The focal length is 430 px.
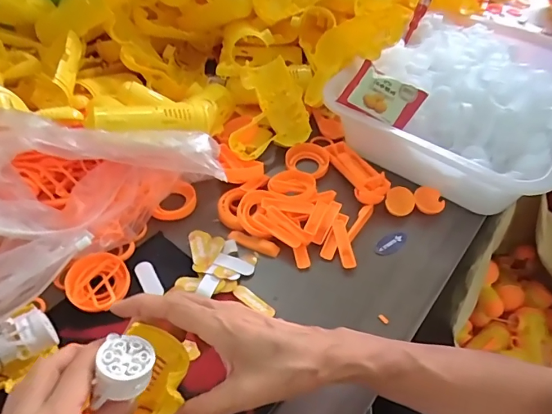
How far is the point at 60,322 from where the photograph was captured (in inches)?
16.44

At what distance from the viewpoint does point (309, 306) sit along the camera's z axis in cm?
43.5

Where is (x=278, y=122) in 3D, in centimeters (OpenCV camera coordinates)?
(0.5, -11.9, 60.4)

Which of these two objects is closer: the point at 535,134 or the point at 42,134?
the point at 42,134

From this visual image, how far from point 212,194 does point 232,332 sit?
0.27 meters

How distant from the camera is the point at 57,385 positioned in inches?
10.22

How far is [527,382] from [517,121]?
317mm

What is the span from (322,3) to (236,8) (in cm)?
15.5

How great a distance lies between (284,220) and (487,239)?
15.80 inches

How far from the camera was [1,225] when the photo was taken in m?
0.38

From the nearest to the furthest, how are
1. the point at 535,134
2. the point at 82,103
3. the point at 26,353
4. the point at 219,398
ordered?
the point at 219,398 < the point at 26,353 < the point at 535,134 < the point at 82,103

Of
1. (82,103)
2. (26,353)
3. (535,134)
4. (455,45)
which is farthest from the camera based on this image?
(455,45)

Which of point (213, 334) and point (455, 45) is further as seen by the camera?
point (455, 45)

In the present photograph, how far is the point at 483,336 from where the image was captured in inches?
32.62

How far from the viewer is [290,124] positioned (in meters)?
0.61

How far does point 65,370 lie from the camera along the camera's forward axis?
271mm

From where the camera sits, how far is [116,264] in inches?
17.62

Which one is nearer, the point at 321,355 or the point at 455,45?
the point at 321,355

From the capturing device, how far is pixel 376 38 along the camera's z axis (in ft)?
1.91

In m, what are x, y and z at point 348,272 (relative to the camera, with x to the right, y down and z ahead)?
(0.079, 0.071, 0.461)

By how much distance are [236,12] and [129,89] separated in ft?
0.73

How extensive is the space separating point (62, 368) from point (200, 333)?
87 millimetres

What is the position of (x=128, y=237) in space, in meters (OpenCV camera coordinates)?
(-0.160, 0.033, 0.474)
